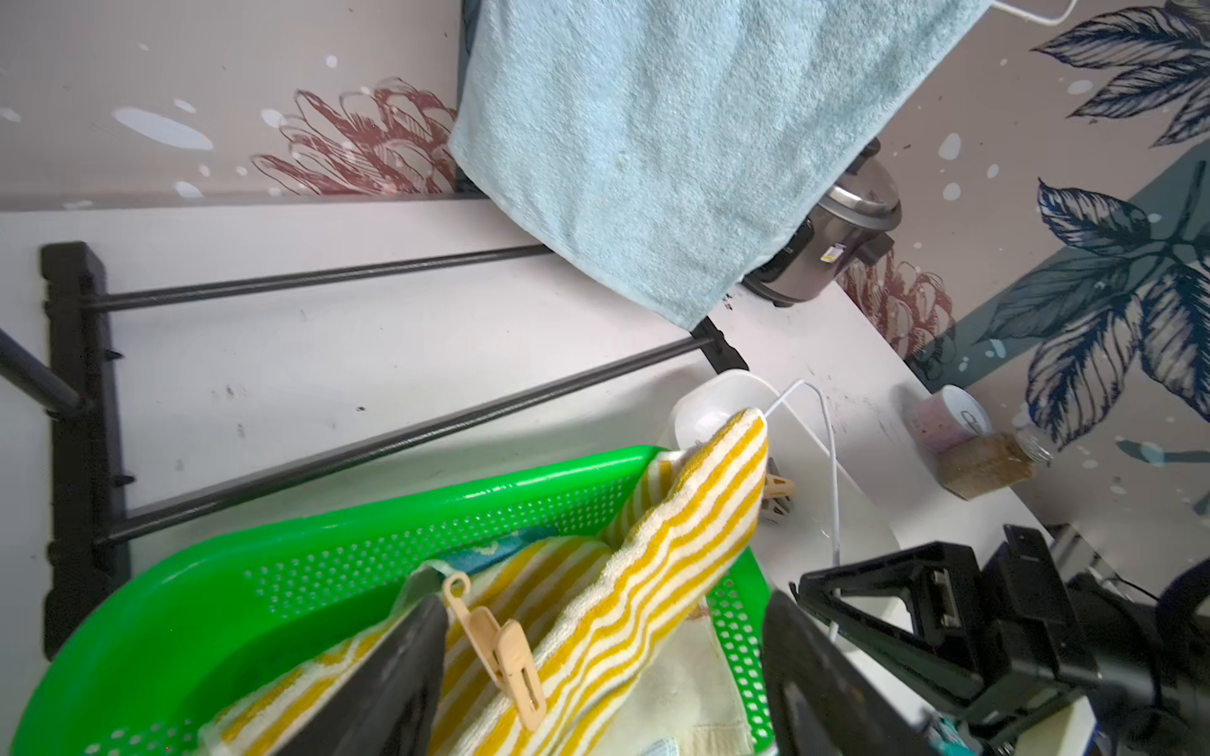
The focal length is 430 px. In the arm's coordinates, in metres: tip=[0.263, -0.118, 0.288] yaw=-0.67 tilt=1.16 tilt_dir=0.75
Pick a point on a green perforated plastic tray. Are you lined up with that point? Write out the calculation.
Green perforated plastic tray: at (246, 605)
Spot straight below the gripper: (513, 668)
Error right in the picture ≈ -0.141 m
Error up in the picture ≈ 0.033 m
Picture right, in the arm's axes = (cos(yaw), sin(yaw)) = (cos(-0.67), sin(-0.67)) = (0.784, -0.621)
Picture up, in the arm's axes = (-sin(yaw), cos(yaw)) = (0.621, 0.784)
Move = error right · picture right + error up · picture up = -0.141 · (0.784, -0.621) + 0.033 · (0.621, 0.784) = (-0.090, 0.113) m
Goal = tip + move = (0.263, -0.118) + (-0.090, 0.113) = (0.173, -0.005) m
Distance to move = √((-0.090)² + 0.113²) = 0.144 m
Lined up (within 0.02 m)? 0.144 ≥ 0.02, so no
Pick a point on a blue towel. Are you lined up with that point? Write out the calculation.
Blue towel: at (657, 130)
Spot straight below the gripper: (513, 668)
Error right in the picture ≈ 0.065 m
Error up in the picture ≈ 0.350 m
Picture right, in the arm's axes = (cos(yaw), sin(yaw)) = (cos(-0.67), sin(-0.67)) = (0.784, -0.621)
Picture up, in the arm's axes = (-sin(yaw), cos(yaw)) = (0.621, 0.784)
Move = error right · picture right + error up · picture up = 0.065 · (0.784, -0.621) + 0.350 · (0.621, 0.784) = (0.268, 0.234) m
Goal = tip + move = (0.263, -0.118) + (0.268, 0.234) = (0.531, 0.116) m
Distance to move = √(0.268² + 0.234²) = 0.356 m
Lined up (within 0.02 m)? 0.356 ≥ 0.02, so no
